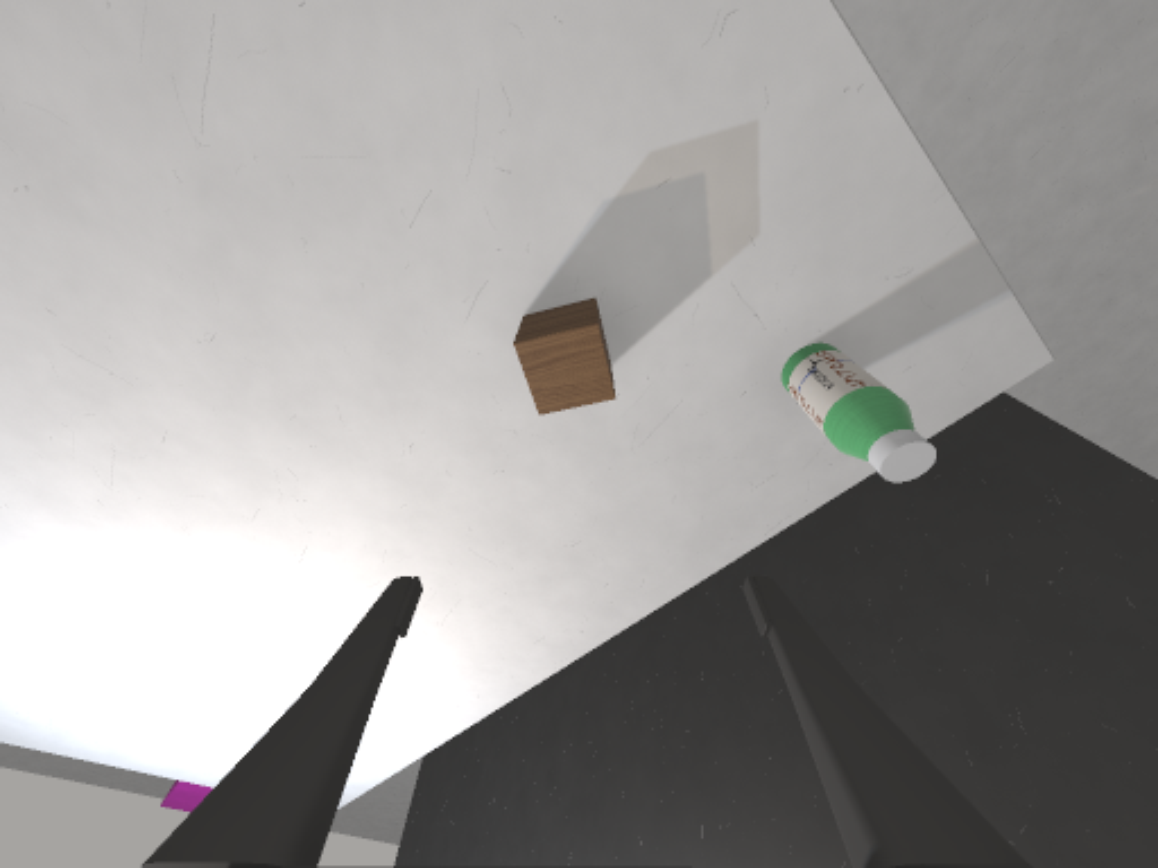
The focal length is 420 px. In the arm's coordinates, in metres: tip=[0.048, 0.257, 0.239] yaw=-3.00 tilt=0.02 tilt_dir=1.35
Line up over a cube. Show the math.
Cube: at (566, 358)
Where the gripper would land: (582, 354)
Gap right in the picture ≈ -0.010 m
Gap up in the picture ≈ -0.003 m
Picture right, in the arm's axes = (cos(yaw), sin(yaw)) = (cos(-3.00), sin(-3.00)) = (-0.990, -0.141)
Picture up, in the arm's axes = (-sin(yaw), cos(yaw)) = (0.141, -0.990)
Move = gap right × picture right + gap up × picture up = -0.010 × (-0.990, -0.141) + (-0.003) × (0.141, -0.990) = (0.009, 0.004) m
New position = tip + move = (0.048, 0.257) + (0.009, 0.004) = (0.057, 0.261) m
Length of the move = √(0.009² + 0.004²) = 0.010 m
Already lined up (within 0.02 m)? 0.010 < 0.02, so yes
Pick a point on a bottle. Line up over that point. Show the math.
Bottle: at (858, 412)
Where the gripper would land: (582, 354)
Gap right in the picture ≈ 0.173 m
Gap up in the picture ≈ -0.025 m
Picture right, in the arm's axes = (cos(yaw), sin(yaw)) = (cos(-3.00), sin(-3.00)) = (-0.990, -0.141)
Picture up, in the arm's axes = (-sin(yaw), cos(yaw)) = (0.141, -0.990)
Move = gap right × picture right + gap up × picture up = 0.173 × (-0.990, -0.141) + (-0.025) × (0.141, -0.990) = (-0.175, 0.000) m
New position = tip + move = (0.048, 0.257) + (-0.175, 0.000) = (-0.127, 0.257) m
Length of the move = √((-0.175)² + 0.000²) = 0.175 m
Already lined up (within 0.02 m)? 0.175 ≥ 0.02, so no
